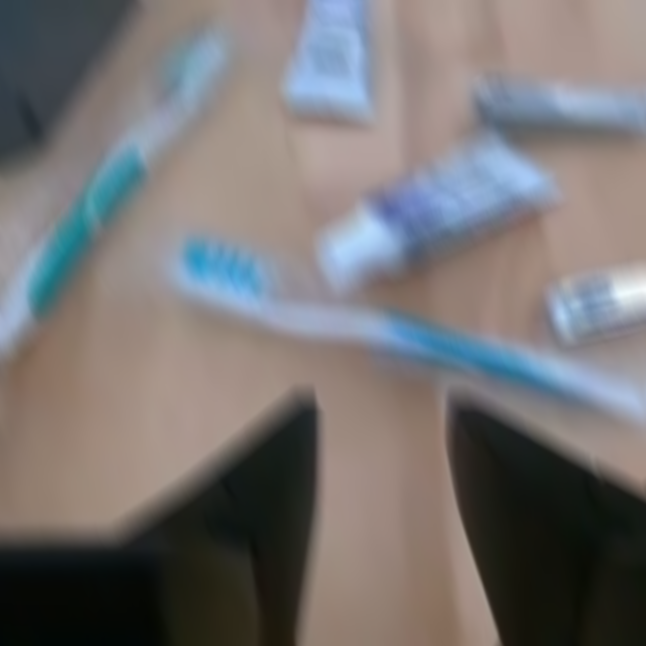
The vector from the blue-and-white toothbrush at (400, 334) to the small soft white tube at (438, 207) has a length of 5 centimeters.
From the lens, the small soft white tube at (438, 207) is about 20 centimeters away.
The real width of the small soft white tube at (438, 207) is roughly 3 centimeters.
